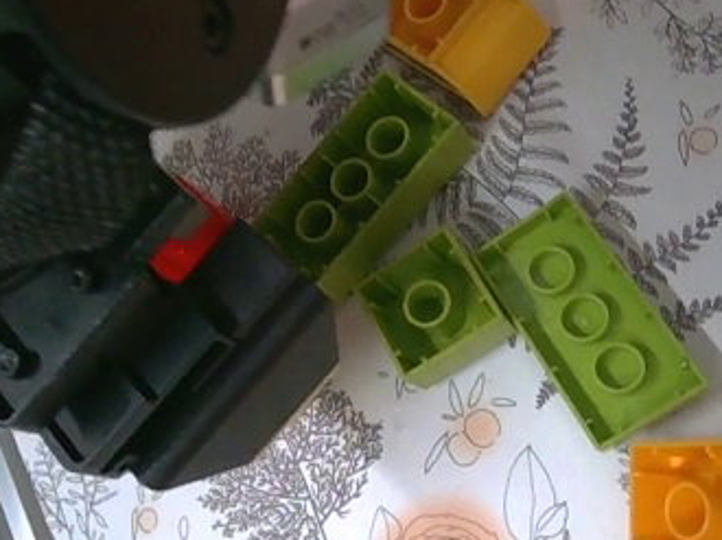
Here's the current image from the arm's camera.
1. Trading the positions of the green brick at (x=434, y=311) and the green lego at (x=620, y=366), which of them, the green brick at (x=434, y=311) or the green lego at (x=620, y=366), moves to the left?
the green lego
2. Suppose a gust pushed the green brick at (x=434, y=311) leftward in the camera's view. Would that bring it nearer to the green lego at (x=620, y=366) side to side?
no
